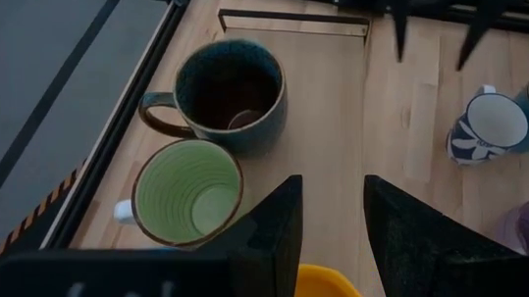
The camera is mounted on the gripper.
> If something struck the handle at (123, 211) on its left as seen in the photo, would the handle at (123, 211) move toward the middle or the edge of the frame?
The middle.
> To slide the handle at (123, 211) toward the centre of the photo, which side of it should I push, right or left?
Left.
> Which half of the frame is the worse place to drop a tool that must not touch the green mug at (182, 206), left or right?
Left.
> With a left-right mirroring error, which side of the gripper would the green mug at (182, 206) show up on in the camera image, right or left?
Right.
